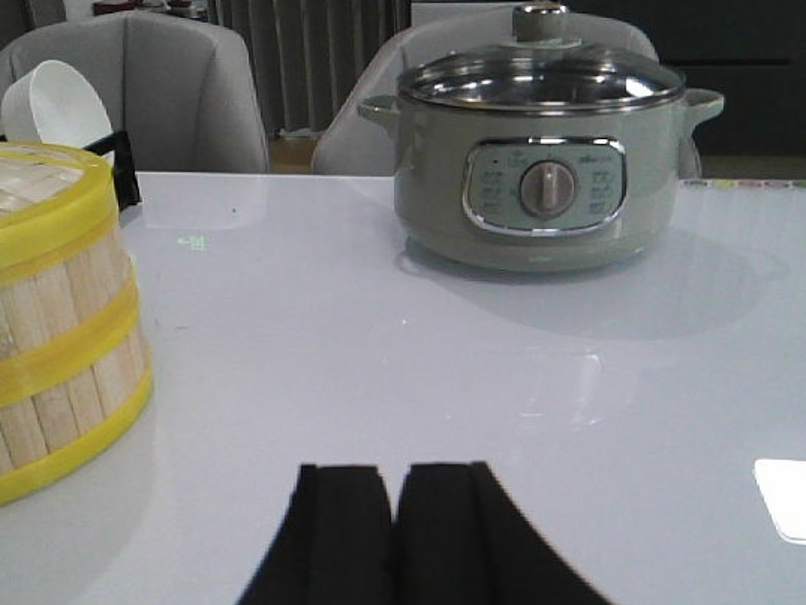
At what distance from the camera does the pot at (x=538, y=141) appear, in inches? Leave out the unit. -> 21.2
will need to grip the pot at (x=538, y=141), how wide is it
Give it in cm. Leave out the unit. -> 25.8
